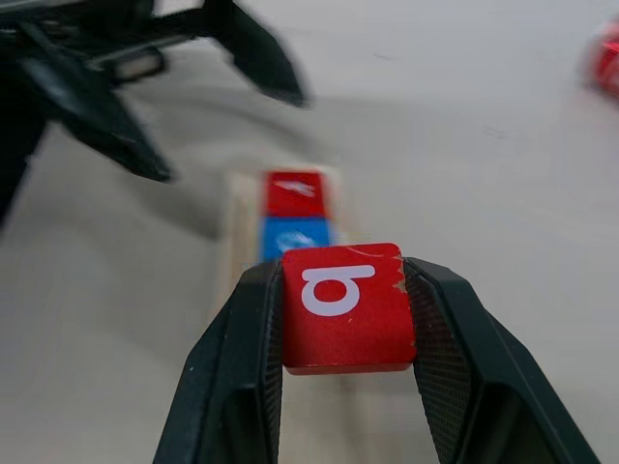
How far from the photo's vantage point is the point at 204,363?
0.205ft

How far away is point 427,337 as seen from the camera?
0.254 feet

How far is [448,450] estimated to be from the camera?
6.9 centimetres

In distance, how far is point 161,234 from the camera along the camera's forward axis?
182 mm

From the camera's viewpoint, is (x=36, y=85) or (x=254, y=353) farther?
(x=36, y=85)

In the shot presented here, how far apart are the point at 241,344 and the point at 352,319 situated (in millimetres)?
32

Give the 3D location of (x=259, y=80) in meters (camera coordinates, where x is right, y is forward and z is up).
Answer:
(-0.023, 0.191, 0.076)

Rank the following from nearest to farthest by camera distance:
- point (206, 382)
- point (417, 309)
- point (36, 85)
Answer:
point (206, 382)
point (417, 309)
point (36, 85)

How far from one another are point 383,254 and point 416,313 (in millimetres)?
18

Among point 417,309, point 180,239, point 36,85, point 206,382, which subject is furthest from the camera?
point 180,239

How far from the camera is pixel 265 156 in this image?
0.220m

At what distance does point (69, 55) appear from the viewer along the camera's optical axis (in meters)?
0.136

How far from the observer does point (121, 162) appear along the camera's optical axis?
13.5cm

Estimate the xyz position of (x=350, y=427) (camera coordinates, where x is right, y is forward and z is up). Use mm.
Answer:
(15, 127, -65)

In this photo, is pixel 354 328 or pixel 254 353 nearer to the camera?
pixel 254 353

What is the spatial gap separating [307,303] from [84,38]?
156mm

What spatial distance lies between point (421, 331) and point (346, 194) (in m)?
0.131

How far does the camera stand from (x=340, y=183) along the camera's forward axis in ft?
0.691

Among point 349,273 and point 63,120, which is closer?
point 349,273

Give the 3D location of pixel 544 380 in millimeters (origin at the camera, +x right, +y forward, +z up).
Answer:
(39, 62, -24)

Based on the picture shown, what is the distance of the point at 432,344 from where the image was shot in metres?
0.075

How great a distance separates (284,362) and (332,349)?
0.011 metres

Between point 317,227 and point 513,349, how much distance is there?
0.121 m
